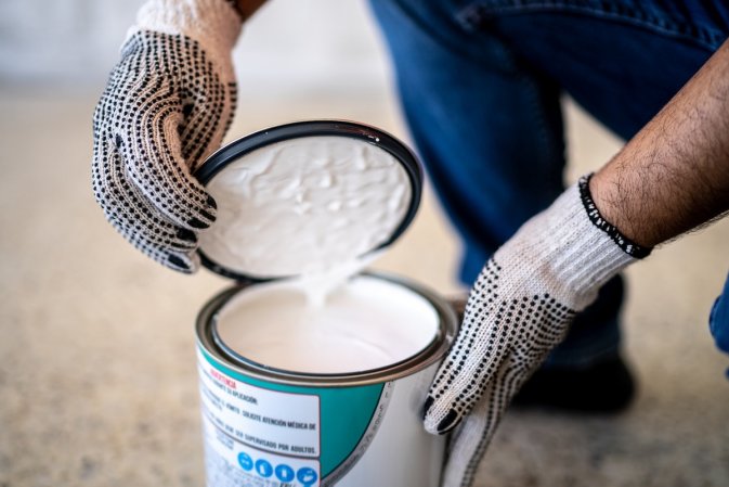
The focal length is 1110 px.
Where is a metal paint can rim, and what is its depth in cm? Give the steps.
Pixel: (338, 377)
Edges: (202, 347), (451, 341)
Apparent size = sqrt((451 - 202)^2 + (347 - 341)^2) = 249 px
Real size: about 16.6 cm
Depth = focal length * real size / apparent size = 1110 * 16.6 / 249 = 74.0 cm
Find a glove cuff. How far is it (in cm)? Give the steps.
Pixel: (571, 247)
Edges: (494, 255), (649, 248)
Apparent size = sqrt((649 - 494)^2 + (255 - 248)^2) = 155 px
Real size: about 10.1 cm
Depth = focal length * real size / apparent size = 1110 * 10.1 / 155 = 72.3 cm
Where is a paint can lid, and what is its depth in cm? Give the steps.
Pixel: (306, 199)
Edges: (202, 233), (420, 168)
Apparent size = sqrt((420 - 202)^2 + (233 - 168)^2) = 227 px
Real size: about 16.3 cm
Depth = focal length * real size / apparent size = 1110 * 16.3 / 227 = 79.7 cm
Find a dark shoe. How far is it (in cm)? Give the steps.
Pixel: (580, 388)
Edges: (513, 397), (634, 384)
Apparent size = sqrt((634 - 513)^2 + (397 - 384)^2) = 122 px
Real size: about 10.8 cm
Depth = focal length * real size / apparent size = 1110 * 10.8 / 122 = 98.3 cm
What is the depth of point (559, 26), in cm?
87.4
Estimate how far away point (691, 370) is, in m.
1.065
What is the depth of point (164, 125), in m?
0.695
